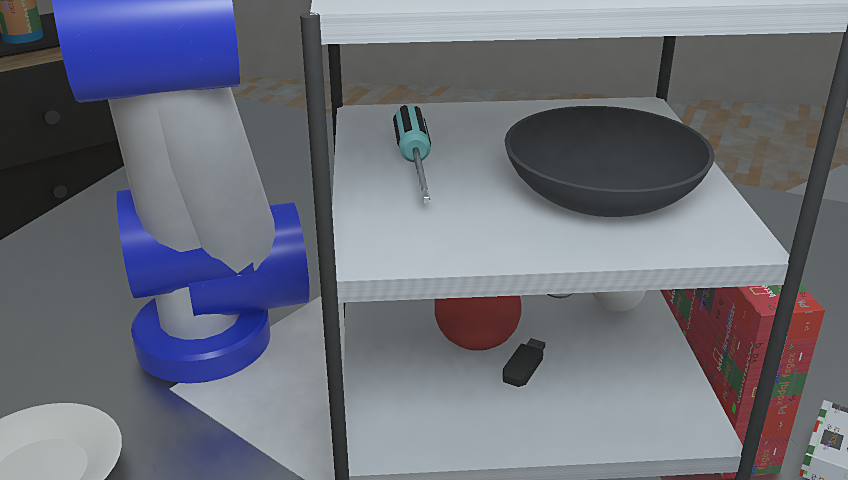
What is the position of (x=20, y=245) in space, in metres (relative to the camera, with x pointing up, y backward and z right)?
(-0.007, -1.101, -0.505)

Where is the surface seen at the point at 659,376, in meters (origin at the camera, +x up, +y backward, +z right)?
(-0.098, -0.630, 0.169)

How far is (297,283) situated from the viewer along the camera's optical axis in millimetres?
865

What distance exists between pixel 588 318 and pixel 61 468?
47.2 centimetres

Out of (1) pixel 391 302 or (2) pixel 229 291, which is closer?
(1) pixel 391 302

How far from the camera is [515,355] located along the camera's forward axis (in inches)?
25.06

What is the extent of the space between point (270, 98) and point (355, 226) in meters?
3.151

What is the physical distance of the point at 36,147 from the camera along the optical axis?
1.480m

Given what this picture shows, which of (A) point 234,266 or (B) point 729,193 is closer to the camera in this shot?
(B) point 729,193

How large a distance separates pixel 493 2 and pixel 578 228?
161mm

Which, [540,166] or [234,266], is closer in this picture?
[540,166]

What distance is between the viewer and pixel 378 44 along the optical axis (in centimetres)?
362.6

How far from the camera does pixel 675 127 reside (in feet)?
1.875

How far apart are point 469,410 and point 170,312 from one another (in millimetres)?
386

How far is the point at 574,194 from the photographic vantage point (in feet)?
1.636

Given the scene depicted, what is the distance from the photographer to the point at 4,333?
0.943m

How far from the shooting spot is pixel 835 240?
110.6 centimetres
